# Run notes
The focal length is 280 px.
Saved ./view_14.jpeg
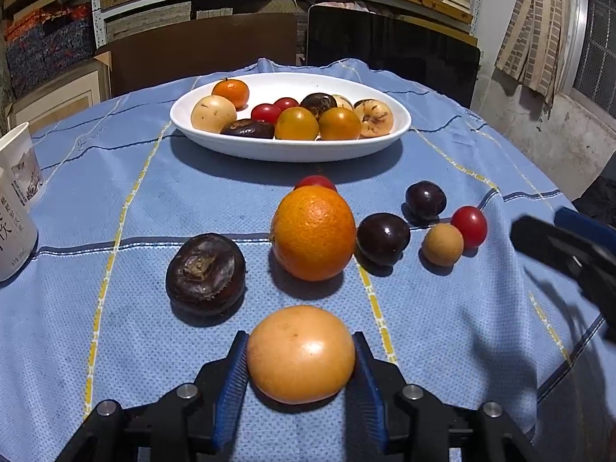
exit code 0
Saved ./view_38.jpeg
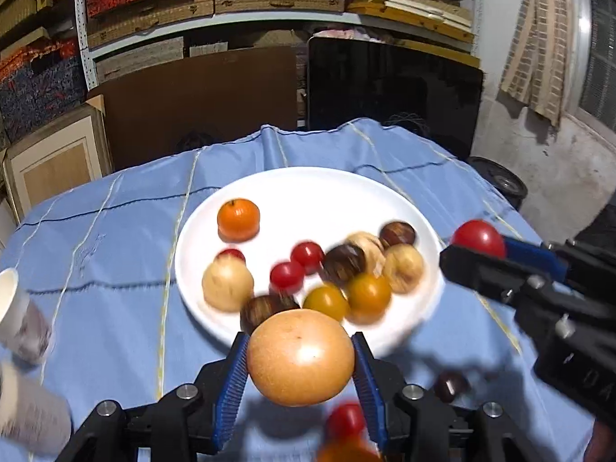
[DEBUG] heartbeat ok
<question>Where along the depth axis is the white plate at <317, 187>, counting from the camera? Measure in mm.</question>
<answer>336mm</answer>
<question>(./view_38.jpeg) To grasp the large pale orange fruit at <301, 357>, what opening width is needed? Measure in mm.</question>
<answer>42mm</answer>
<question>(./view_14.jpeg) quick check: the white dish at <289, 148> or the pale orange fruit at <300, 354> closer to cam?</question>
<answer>the pale orange fruit</answer>
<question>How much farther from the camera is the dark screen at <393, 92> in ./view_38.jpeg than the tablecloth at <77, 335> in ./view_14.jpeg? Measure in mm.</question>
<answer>873mm</answer>
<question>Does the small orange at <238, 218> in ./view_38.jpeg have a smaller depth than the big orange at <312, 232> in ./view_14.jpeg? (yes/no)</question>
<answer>no</answer>
